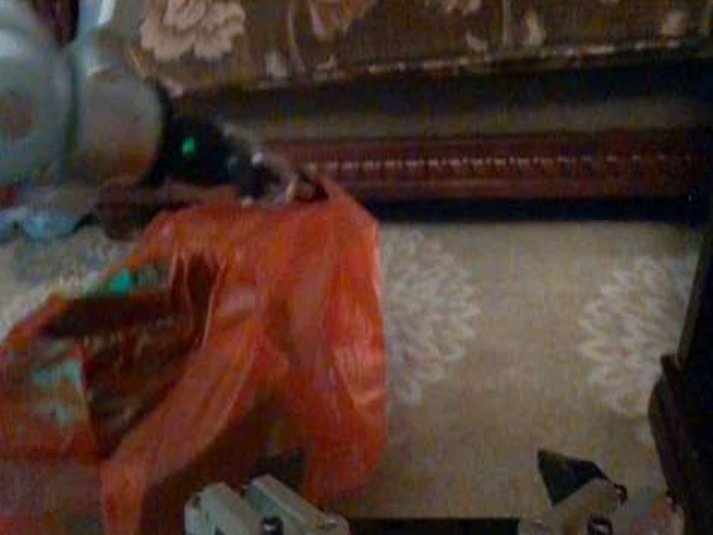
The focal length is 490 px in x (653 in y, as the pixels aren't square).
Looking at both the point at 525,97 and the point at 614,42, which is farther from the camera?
the point at 525,97

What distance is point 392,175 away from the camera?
2.990 ft

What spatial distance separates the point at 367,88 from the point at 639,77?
0.449 metres

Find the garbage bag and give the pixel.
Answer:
(177, 400)

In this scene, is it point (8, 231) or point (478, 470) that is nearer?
point (478, 470)

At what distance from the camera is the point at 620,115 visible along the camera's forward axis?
0.798 m

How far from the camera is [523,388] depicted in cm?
66.8

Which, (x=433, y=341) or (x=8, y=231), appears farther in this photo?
(x=8, y=231)

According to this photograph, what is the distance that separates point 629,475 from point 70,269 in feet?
3.486

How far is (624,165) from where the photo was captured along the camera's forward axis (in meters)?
0.812

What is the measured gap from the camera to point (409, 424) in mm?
653

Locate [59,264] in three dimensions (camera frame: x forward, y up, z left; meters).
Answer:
(1.077, 0.003, 0.624)

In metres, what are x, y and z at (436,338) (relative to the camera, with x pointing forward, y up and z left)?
(0.769, -0.085, -0.128)

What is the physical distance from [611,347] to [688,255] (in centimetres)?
26.6

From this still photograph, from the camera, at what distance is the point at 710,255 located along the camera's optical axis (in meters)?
0.477

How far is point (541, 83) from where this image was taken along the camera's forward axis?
0.804m

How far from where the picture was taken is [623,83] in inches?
30.54

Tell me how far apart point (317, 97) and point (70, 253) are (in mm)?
627
